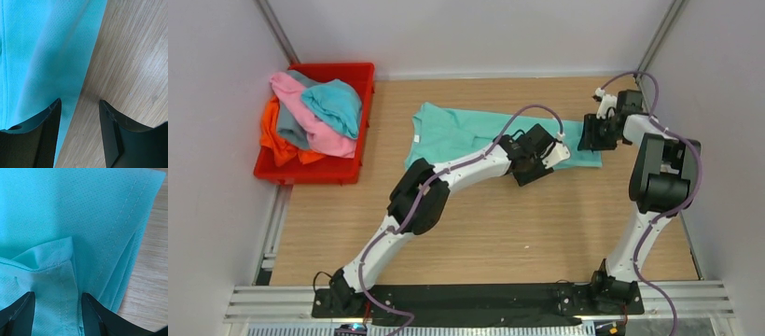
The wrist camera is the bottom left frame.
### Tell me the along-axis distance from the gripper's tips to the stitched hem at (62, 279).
0.8 cm

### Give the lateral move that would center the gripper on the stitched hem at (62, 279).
right: 0.5 cm

